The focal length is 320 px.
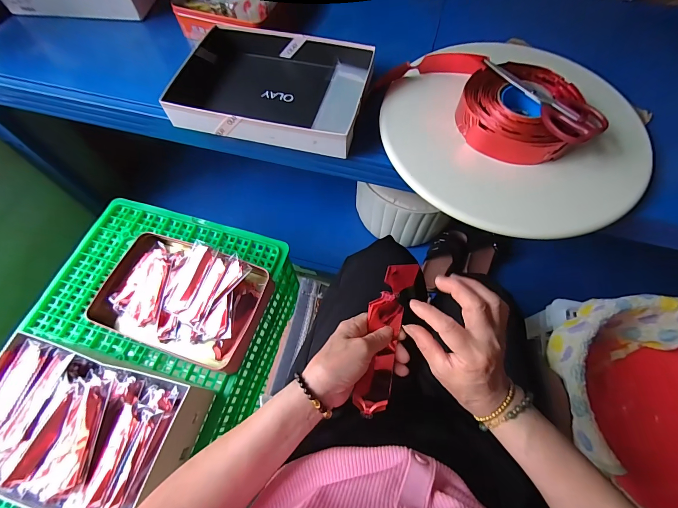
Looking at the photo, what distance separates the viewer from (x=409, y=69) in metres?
0.565

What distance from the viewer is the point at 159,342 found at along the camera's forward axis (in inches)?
24.17

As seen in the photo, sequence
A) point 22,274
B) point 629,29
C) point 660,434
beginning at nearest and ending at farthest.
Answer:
1. point 660,434
2. point 629,29
3. point 22,274

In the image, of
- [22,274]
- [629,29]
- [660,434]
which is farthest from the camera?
[22,274]

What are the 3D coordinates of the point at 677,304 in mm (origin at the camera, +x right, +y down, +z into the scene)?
(556, 82, 531)

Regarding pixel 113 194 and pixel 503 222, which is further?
pixel 113 194

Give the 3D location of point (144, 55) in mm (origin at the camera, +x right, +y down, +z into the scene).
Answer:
(-441, -450, 733)

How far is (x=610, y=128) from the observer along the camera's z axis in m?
0.511

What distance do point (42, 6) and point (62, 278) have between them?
57.7 cm

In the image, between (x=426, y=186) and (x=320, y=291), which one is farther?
(x=320, y=291)

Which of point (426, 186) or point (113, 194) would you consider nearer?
point (426, 186)

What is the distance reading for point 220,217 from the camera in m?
1.210

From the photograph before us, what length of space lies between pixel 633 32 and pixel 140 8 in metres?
1.207

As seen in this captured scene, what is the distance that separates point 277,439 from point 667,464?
25.38 inches

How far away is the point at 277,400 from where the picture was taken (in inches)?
12.14

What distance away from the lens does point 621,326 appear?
593mm

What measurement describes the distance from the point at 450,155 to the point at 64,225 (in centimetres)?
117.2

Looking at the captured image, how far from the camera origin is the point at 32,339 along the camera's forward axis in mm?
532

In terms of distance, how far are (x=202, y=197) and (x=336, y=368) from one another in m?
1.077

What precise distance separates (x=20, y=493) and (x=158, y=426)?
0.183 metres

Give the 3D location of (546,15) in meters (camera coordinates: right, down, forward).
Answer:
(0.655, -0.754, 1.021)

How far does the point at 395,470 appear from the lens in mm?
289

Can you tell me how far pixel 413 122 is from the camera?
1.713 feet
